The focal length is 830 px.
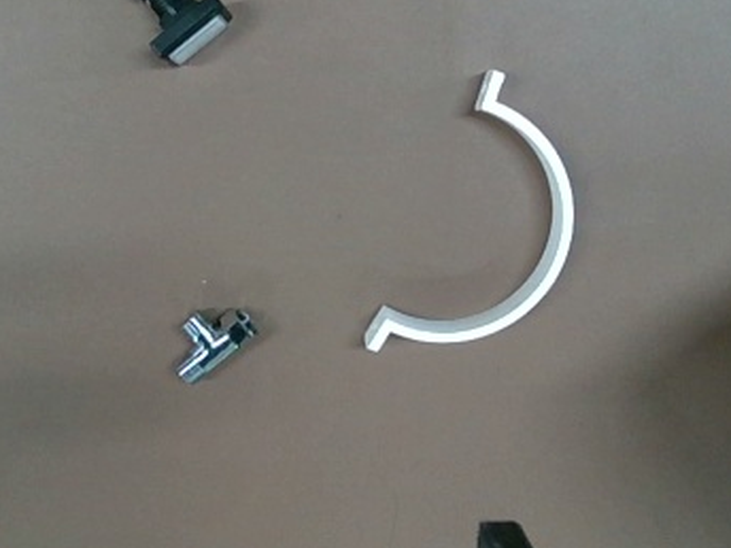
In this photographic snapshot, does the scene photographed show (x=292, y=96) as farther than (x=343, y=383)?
No

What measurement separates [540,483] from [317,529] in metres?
0.158

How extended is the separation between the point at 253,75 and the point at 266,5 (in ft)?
0.146

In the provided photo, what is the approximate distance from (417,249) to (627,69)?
0.578 feet

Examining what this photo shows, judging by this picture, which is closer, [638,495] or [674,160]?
[674,160]

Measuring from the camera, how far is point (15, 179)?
1.713ft

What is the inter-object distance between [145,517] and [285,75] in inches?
12.63

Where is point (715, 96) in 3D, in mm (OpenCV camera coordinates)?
(222, -114, 542)

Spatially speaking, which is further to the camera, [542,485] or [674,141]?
[542,485]

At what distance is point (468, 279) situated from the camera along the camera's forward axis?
55.6 centimetres

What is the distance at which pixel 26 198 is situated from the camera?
52.5 centimetres

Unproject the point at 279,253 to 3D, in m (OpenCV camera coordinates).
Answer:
(-0.058, -0.014, 0.544)

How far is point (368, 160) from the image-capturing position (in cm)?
53.5

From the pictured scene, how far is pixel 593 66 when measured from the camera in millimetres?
533

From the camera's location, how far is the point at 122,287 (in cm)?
54.2

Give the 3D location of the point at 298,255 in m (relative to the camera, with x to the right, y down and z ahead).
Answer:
(-0.045, -0.012, 0.545)

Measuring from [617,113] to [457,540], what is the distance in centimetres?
31.1

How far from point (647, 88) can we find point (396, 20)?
0.166 m

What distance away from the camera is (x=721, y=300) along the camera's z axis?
1.870 feet

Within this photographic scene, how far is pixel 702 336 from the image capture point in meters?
0.574

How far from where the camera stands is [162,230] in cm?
53.6
